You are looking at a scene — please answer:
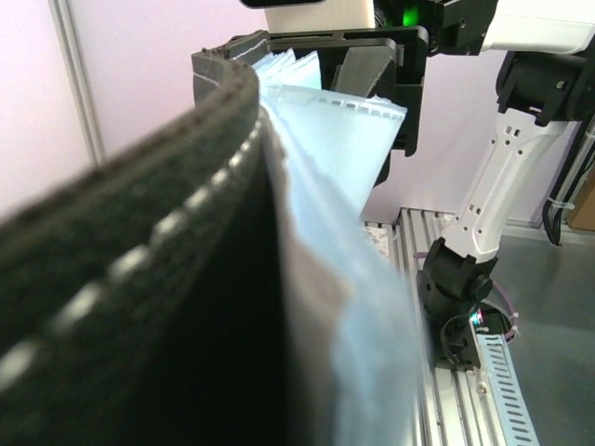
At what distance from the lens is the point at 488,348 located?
62.8cm

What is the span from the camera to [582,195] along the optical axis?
0.856 meters

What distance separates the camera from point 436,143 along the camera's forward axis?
836 millimetres

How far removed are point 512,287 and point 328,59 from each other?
695 mm

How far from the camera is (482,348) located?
627mm

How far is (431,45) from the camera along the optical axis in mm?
272

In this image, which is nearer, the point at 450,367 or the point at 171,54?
the point at 450,367

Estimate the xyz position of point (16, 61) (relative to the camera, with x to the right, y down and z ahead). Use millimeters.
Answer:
(-498, -286, 664)

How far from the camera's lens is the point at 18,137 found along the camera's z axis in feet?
2.272

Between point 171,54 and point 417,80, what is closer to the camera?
point 417,80

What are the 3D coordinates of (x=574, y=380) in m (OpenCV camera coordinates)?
(0.385, 0.221, 0.595)

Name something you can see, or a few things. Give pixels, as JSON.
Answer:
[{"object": "card holder", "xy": [220, 233]}]

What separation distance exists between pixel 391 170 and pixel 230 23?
44.1cm

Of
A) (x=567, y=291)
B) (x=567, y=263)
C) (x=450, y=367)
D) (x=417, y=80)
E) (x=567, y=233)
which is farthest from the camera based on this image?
(x=567, y=233)

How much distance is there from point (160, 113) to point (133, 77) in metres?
0.091

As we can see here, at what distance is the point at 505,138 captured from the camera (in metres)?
0.490

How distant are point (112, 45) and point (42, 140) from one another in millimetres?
239

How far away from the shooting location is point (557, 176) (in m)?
0.833
